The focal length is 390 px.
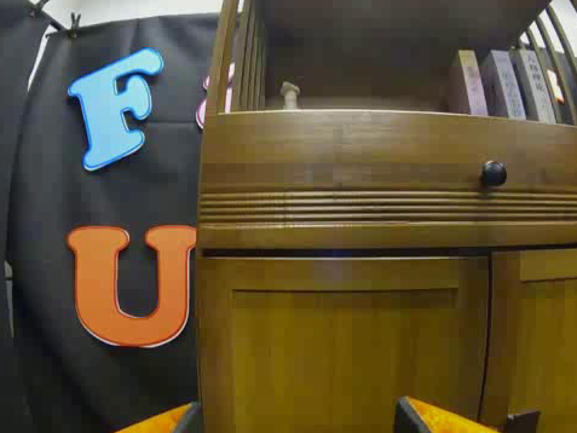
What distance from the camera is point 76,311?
2.435ft

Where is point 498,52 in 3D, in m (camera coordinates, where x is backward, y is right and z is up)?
(-0.588, 0.387, 0.358)

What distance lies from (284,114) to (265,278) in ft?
0.554

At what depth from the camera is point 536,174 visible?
12.64 inches

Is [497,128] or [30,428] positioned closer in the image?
[497,128]

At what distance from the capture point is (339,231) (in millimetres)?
316

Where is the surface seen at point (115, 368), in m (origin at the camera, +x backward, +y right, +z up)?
(-0.734, -0.389, -0.373)

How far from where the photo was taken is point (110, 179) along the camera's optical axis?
803 mm

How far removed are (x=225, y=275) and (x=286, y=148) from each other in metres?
0.135

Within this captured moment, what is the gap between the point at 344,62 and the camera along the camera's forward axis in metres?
0.796

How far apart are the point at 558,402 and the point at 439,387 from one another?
0.479 ft

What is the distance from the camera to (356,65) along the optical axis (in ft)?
2.624

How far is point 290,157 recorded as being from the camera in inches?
13.12

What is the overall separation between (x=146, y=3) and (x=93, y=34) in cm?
66.2

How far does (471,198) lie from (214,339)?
26.5 centimetres

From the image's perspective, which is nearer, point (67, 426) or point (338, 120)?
point (338, 120)

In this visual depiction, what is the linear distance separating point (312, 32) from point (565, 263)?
0.680 m

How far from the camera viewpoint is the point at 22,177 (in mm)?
744

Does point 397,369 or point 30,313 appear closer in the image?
point 397,369

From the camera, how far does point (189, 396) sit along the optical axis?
733 mm

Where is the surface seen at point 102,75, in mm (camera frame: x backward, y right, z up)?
(-842, -476, 409)
